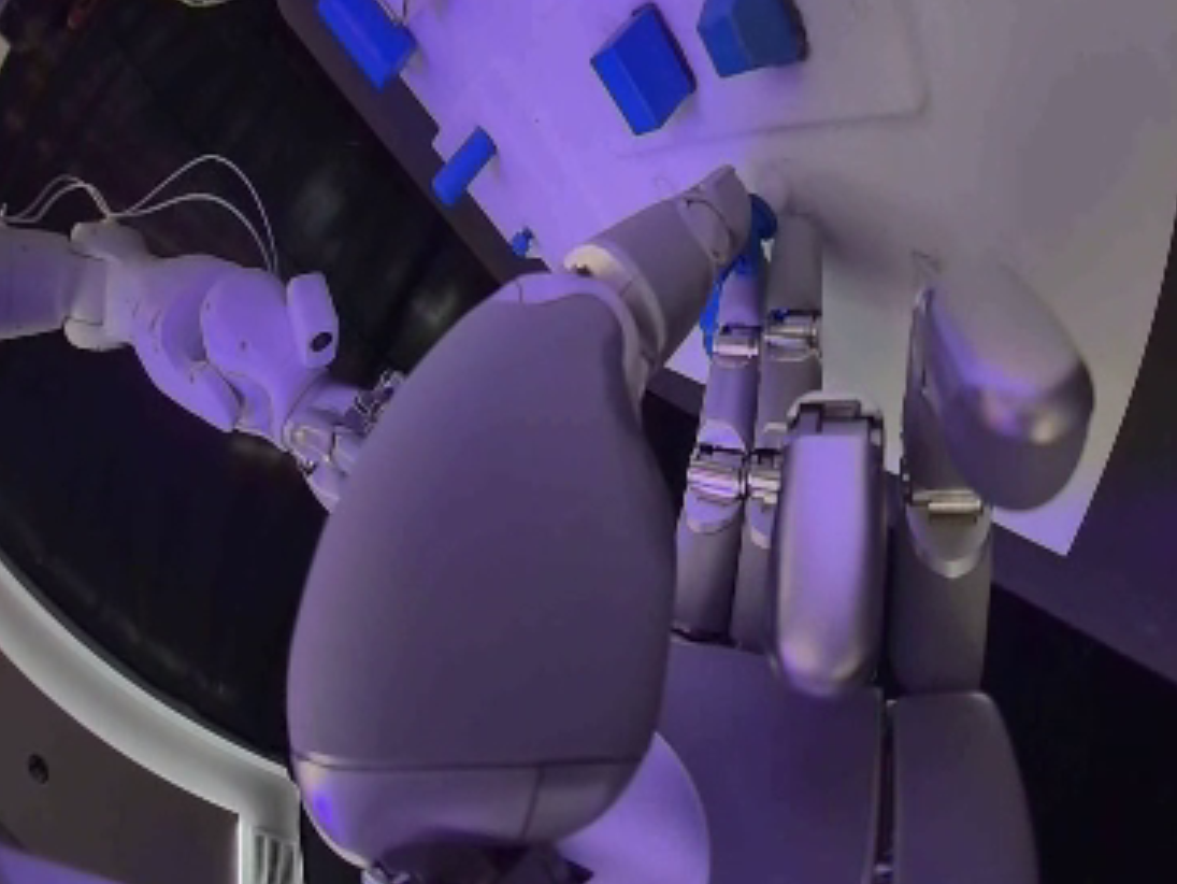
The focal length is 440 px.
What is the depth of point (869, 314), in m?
0.133
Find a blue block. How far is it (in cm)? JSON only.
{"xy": [643, 69], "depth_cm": 9.7}
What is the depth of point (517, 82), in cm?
17.7
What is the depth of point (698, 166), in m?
0.141
